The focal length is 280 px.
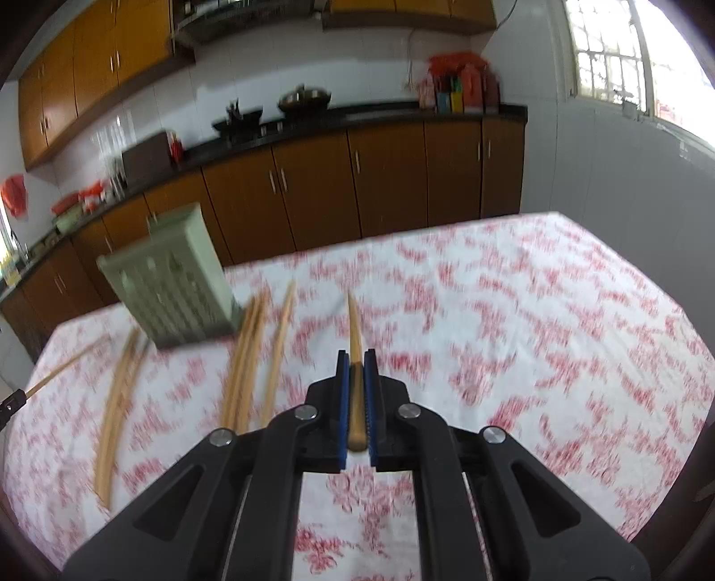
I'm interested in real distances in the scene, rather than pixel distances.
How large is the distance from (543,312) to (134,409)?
19.09 inches

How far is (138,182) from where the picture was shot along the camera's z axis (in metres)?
1.375

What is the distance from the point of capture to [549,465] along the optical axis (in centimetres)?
13.7

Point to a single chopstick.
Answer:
[354, 331]

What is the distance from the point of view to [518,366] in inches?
8.54

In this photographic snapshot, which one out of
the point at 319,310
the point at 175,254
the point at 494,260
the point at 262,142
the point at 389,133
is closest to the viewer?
the point at 175,254

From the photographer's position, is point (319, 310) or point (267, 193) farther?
point (267, 193)

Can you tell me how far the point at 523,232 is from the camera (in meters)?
0.416

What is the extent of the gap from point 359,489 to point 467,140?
166.2 cm

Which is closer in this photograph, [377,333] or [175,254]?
[175,254]

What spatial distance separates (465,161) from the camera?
54.84 inches

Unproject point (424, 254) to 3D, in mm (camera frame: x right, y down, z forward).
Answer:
(99, -55, 392)

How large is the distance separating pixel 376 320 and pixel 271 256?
133.7 centimetres

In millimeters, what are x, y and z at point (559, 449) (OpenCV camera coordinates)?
(159, 124, 144)

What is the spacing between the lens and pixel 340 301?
12.93 inches

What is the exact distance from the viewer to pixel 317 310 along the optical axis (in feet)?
1.050

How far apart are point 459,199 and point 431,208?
192 mm

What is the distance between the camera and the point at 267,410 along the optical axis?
0.217 metres

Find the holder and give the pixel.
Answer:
(172, 282)
